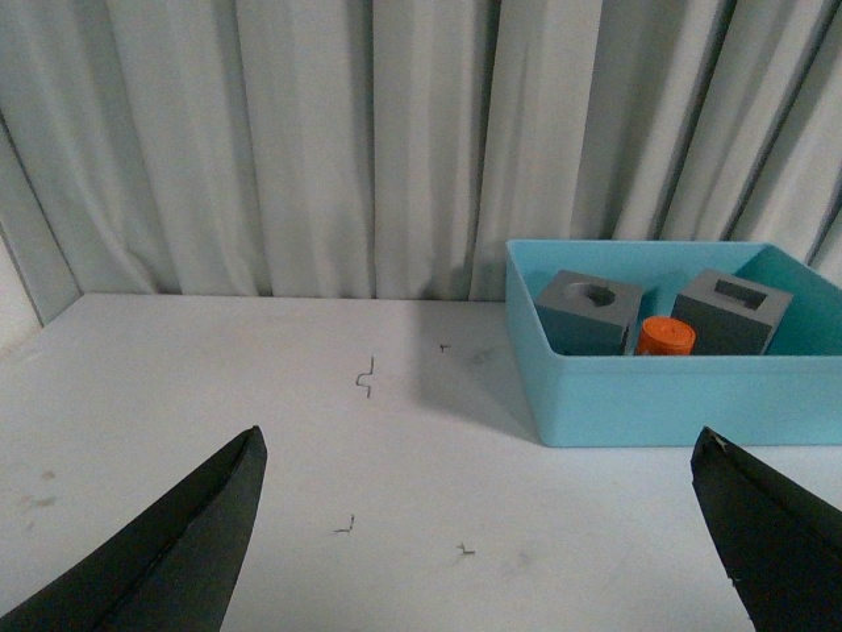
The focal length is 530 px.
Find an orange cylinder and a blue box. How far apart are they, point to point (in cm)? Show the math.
Orange cylinder: pixel (665, 336), depth ≈ 46.7 cm
Blue box: pixel (571, 411), depth ≈ 43.0 cm
Gap in the image plane ≈ 11.2 cm
Depth gap = 46.7 − 43.0 = 3.7 cm
Distance = √(gap in the image plane² + depth gap²) = √(11.2² + 3.7²) = 11.8 cm
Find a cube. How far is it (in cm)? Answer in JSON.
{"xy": [734, 315], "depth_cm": 49.6}
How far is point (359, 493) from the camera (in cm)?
41.7
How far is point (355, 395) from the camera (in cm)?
51.8
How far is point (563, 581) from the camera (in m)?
0.35
